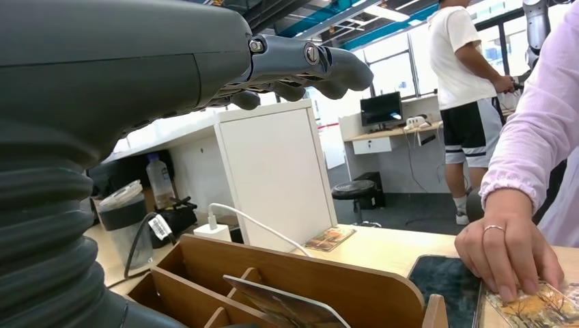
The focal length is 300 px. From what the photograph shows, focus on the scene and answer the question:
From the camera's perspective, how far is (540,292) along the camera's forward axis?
0.894 ft

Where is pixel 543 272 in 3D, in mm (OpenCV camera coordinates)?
(247, 103, 285)

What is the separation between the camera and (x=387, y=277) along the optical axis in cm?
11.8

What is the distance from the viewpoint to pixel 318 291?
0.15m

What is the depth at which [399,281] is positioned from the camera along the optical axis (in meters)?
0.12

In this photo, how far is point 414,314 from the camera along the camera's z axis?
0.11 metres

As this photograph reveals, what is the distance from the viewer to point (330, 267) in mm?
138

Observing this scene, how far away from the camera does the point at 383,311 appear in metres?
0.12

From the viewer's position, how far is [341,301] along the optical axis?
0.453 ft

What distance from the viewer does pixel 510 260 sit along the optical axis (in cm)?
28.7
